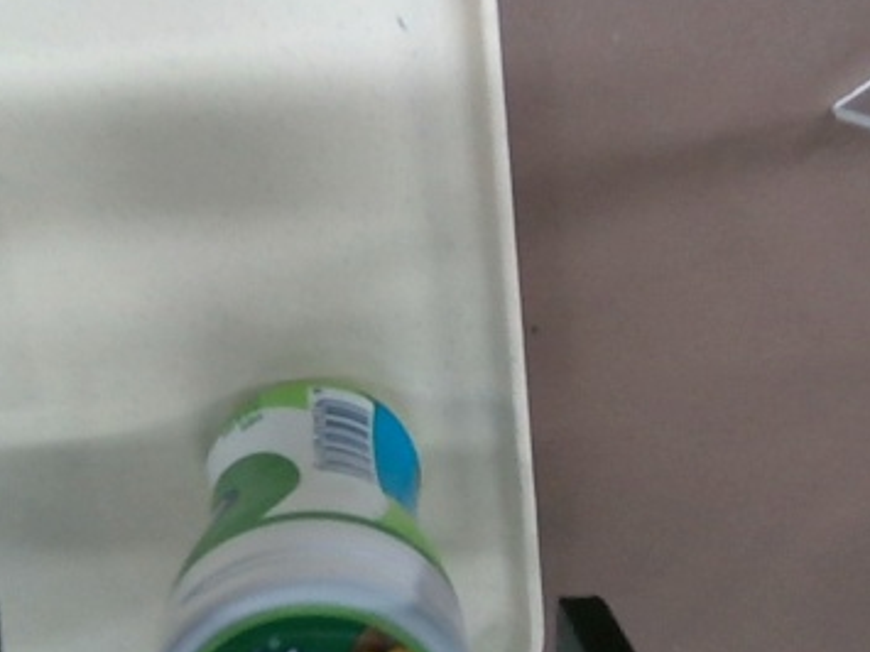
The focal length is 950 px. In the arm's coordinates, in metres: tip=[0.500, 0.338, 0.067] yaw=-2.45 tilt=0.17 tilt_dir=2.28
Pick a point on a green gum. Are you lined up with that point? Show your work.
Green gum: at (314, 636)
Where the gripper would land: (287, 607)
Error right in the picture: about 0.005 m
Error up in the picture: about 0.001 m
Picture right, in the arm's axes = (cos(yaw), sin(yaw)) = (cos(-2.45), sin(-2.45)) = (-0.770, -0.638)
Picture up, in the arm's axes = (-sin(yaw), cos(yaw)) = (0.638, -0.770)
Move = error right * picture right + error up * picture up = 0.005 * (-0.770, -0.638) + 0.001 * (0.638, -0.770) = (-0.003, -0.004) m
Target = tip + move = (0.500, 0.338) + (-0.003, -0.004) = (0.497, 0.334) m
Distance to move = sqrt((-0.003)^2 + (-0.004)^2) = 0.005 m
Lined up (within 0.02 m)? 0.005 < 0.02, so yes
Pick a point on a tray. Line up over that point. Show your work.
Tray: at (167, 62)
Where the gripper would land: (287, 607)
Error right in the picture: about -0.027 m
Error up in the picture: about 0.083 m
Picture right, in the arm's axes = (cos(yaw), sin(yaw)) = (cos(-2.45), sin(-2.45)) = (-0.770, -0.638)
Picture up, in the arm's axes = (-sin(yaw), cos(yaw)) = (0.638, -0.770)
Move = error right * picture right + error up * picture up = -0.027 * (-0.770, -0.638) + 0.083 * (0.638, -0.770) = (0.074, -0.047) m
Target = tip + move = (0.500, 0.338) + (0.074, -0.047) = (0.574, 0.291) m
Distance to move = sqrt(0.074^2 + (-0.047)^2) = 0.088 m
Lined up before moving (within 0.02 m)? 0.088 >= 0.02, so no
